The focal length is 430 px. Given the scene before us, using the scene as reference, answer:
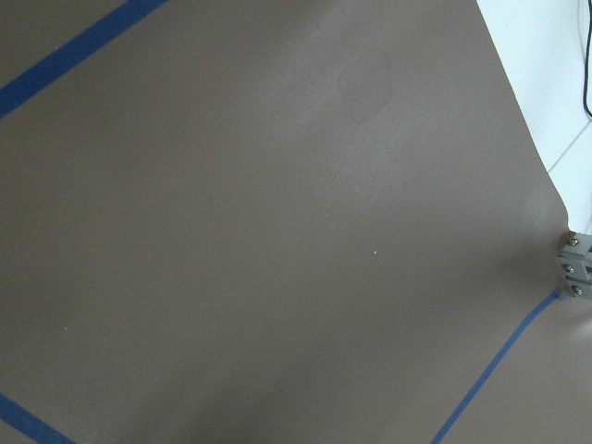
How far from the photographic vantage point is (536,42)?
1.677 feet

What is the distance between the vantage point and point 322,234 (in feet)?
0.960

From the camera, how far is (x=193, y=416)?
0.881 ft

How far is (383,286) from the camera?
12.79 inches

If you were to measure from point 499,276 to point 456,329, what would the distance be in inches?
2.53

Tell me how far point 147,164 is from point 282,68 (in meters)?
0.099

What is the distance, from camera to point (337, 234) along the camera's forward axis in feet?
0.978

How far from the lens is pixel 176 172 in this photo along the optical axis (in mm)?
241

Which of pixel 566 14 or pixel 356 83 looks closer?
pixel 356 83

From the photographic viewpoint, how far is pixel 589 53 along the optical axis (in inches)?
22.14

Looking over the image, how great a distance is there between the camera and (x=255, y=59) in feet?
0.829

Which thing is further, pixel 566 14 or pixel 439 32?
pixel 566 14

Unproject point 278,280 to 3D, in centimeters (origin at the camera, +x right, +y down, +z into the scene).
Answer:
(-1.1, 3.7, 28.2)

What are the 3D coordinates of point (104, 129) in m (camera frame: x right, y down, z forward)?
(-0.098, -0.049, 0.221)

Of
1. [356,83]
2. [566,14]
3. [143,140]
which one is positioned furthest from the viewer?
[566,14]

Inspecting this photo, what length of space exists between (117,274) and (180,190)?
0.058 meters

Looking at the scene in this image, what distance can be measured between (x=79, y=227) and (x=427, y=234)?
24.5 cm

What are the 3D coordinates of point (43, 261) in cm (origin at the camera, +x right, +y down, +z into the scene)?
(-12.8, 1.9, 21.7)

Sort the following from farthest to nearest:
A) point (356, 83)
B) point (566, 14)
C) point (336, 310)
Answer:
point (566, 14) → point (336, 310) → point (356, 83)

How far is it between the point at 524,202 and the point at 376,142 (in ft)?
0.576

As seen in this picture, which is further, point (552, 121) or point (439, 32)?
point (552, 121)

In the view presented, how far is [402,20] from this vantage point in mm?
297

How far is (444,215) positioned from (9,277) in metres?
0.294
